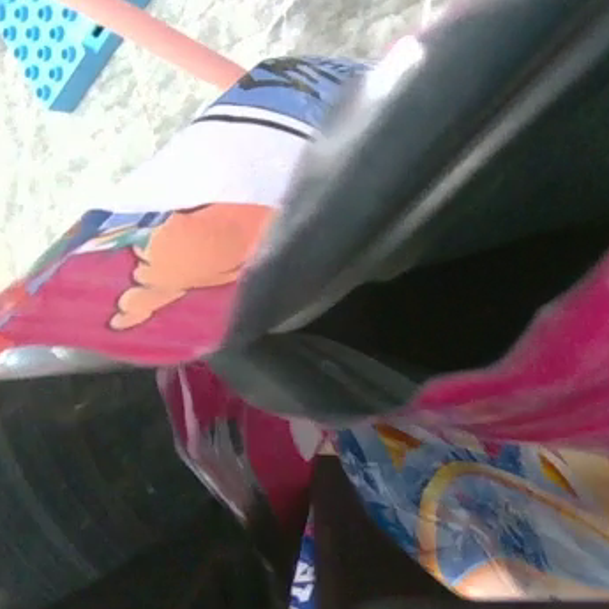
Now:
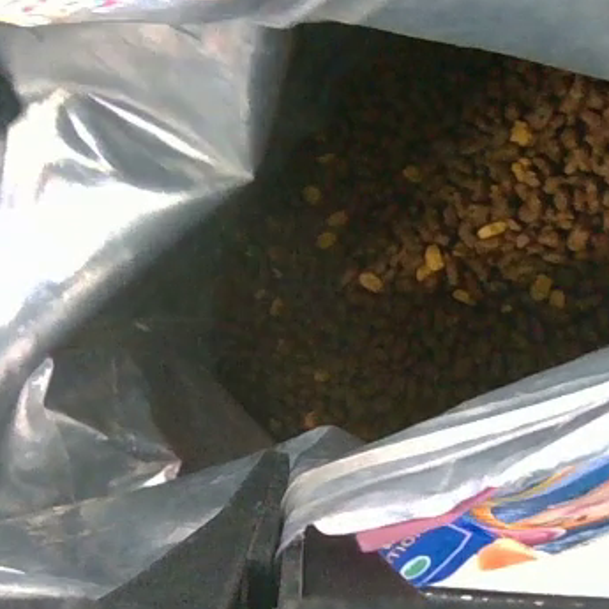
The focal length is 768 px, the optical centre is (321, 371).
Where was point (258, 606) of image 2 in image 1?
on the gripper
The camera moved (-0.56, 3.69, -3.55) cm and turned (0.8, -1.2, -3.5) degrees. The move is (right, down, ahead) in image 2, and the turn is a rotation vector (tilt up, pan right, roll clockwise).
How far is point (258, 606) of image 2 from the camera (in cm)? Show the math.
In image 1: it moves with the camera, so can't triangulate
Depth ~ 7.9 cm
